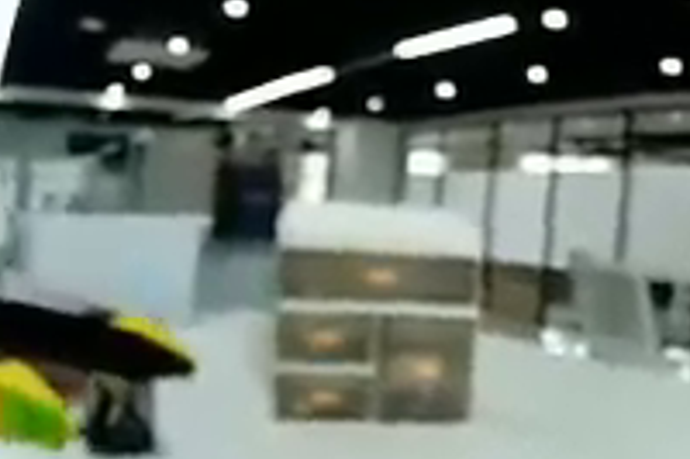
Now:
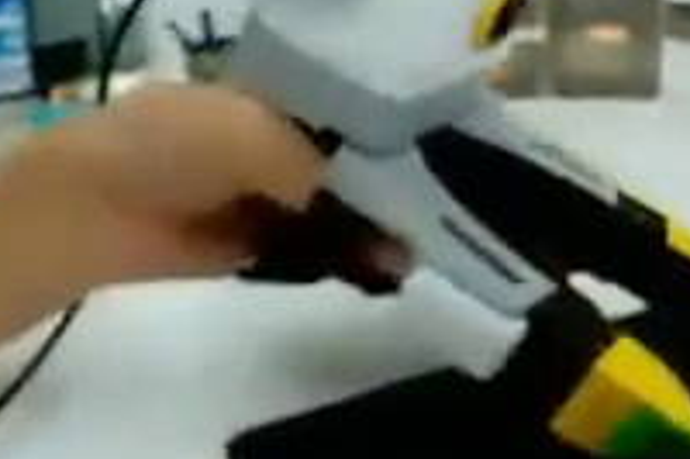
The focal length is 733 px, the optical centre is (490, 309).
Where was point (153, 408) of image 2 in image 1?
out of view
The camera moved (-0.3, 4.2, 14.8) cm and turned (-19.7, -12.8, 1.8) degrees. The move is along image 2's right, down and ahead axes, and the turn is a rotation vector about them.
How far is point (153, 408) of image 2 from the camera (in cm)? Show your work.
Match in image 1: out of view, so can't triangulate
Depth by eye: about 23.6 cm
